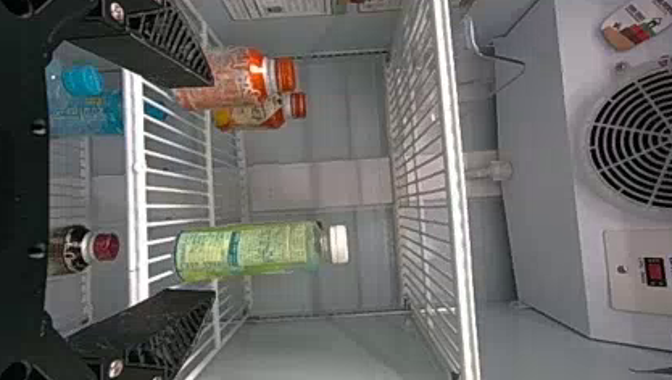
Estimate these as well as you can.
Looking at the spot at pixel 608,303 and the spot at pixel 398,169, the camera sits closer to the spot at pixel 608,303.
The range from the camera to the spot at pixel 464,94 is 638 mm.
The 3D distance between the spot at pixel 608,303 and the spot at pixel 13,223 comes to 546 mm.
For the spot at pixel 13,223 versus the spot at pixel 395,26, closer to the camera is the spot at pixel 13,223.
